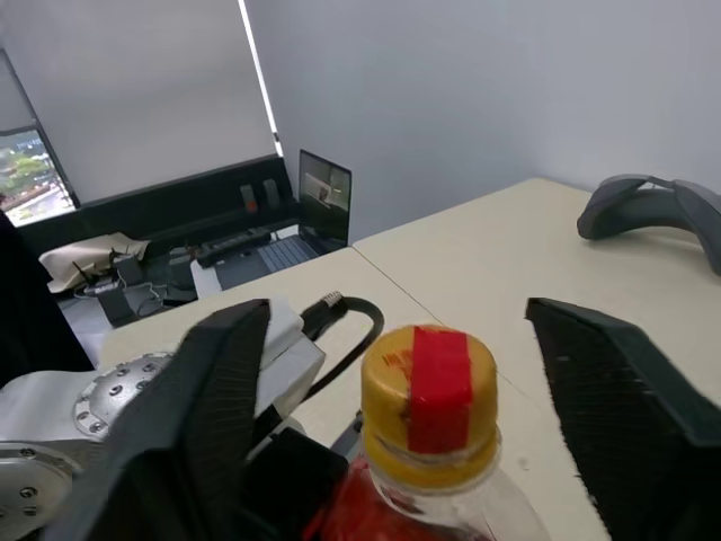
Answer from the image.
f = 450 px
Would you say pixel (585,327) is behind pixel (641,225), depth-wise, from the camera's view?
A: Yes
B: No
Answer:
B
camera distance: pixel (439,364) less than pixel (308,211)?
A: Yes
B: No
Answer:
A
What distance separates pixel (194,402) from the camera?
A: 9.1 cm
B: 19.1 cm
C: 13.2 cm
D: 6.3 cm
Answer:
D
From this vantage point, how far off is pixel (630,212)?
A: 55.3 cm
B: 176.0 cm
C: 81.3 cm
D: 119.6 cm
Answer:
A
